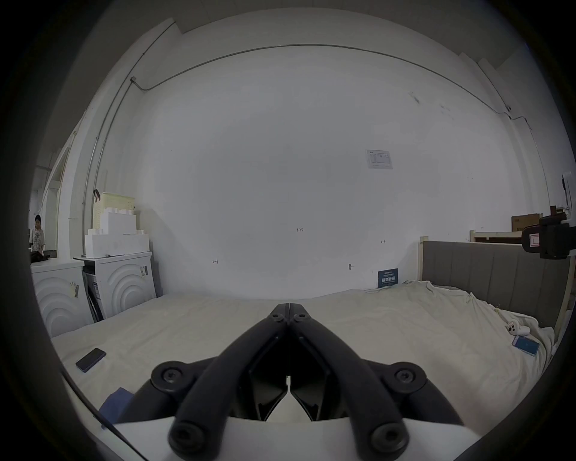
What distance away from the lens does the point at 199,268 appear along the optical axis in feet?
3.945

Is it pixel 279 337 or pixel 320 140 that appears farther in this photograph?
pixel 320 140

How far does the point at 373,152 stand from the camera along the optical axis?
1147mm

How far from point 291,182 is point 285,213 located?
22.7cm

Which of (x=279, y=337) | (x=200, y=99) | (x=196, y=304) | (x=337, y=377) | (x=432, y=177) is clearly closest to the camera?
(x=337, y=377)

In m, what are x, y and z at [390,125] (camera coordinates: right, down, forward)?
(0.901, -0.930, 1.139)

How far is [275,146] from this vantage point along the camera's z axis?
46.91 inches

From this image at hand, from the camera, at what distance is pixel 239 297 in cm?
117.2

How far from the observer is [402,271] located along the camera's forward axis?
1112 millimetres

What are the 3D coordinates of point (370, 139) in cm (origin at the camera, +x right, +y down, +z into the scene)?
(66.5, -74.8, 115.0)

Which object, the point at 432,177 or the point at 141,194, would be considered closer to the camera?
the point at 432,177

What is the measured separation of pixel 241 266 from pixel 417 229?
55.20 inches

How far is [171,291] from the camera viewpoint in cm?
121.2

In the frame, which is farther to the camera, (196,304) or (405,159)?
(405,159)

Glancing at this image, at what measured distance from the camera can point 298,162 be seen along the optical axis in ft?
3.867

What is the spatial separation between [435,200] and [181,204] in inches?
85.58

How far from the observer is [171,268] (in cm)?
122.0

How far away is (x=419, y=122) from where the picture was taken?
3.669 ft

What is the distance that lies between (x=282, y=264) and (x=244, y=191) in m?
0.593

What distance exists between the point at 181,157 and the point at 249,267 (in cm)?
114.3

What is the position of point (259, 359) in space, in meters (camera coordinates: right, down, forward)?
(-0.012, 0.055, 0.059)

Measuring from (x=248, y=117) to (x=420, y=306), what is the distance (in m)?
1.776

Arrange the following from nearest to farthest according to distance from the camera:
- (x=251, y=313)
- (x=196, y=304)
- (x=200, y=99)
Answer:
(x=251, y=313), (x=196, y=304), (x=200, y=99)
